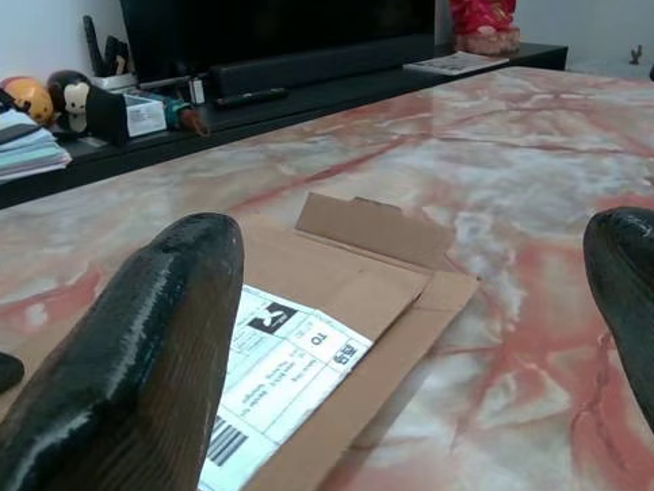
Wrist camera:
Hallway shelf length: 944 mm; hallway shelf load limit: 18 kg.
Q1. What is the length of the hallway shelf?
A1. The hallway shelf is 944 mm long.

Q2. Quick sanity check: the box at (318, 313) more than 20 inches out from the camera? True or false?
A2. false

Q3. Tell me which of point (452, 392) and point (11, 313) sits nearer to the lens.
A3. point (452, 392)

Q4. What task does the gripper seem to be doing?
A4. It seems to be handling a flat cardboard package that has a shipping label on it.

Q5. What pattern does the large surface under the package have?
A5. Red and white marbled swirls

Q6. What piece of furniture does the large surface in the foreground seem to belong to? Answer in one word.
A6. Table

